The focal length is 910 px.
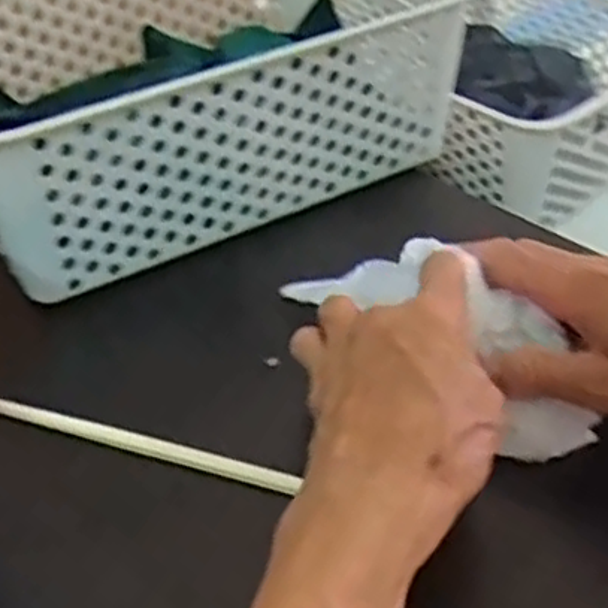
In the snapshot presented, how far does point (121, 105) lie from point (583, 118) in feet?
1.08

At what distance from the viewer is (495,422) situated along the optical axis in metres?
0.33

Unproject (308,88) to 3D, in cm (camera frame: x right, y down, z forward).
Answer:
(0.3, -11.4, 48.2)

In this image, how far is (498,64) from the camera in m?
0.78

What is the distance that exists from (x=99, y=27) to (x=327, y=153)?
7.86 inches

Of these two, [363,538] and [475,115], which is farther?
[475,115]

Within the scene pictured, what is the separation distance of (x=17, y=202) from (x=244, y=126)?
120 millimetres

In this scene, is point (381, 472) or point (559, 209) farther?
point (559, 209)

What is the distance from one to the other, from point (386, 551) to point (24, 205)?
25.5cm

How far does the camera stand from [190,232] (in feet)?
1.65

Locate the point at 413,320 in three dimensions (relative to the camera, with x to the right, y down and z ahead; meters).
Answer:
(0.040, 0.006, 0.335)

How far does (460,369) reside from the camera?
1.080ft

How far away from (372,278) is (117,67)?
0.28m

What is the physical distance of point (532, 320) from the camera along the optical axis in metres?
0.40

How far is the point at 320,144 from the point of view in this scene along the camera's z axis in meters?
0.51

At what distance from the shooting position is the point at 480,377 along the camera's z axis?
0.34 meters

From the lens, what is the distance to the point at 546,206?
2.127ft

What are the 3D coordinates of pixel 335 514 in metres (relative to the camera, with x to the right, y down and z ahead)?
(0.010, 0.066, 0.290)

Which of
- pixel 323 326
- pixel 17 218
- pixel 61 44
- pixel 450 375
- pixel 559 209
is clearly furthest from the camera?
pixel 559 209

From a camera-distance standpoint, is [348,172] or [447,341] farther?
[348,172]

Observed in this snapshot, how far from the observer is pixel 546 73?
0.75 m

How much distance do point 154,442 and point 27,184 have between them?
0.442 ft

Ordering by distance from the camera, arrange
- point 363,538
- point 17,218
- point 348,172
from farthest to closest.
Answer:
point 348,172 > point 17,218 > point 363,538
